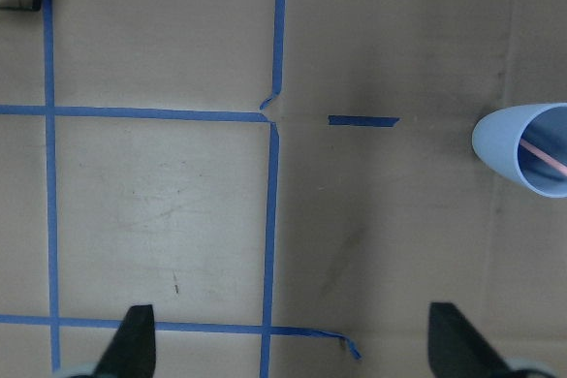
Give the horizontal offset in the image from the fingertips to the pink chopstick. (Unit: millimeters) 259 mm to the right.
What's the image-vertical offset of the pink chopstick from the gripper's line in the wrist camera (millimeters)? 21 mm up.
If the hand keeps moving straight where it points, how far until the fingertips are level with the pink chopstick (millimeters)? 274 mm.
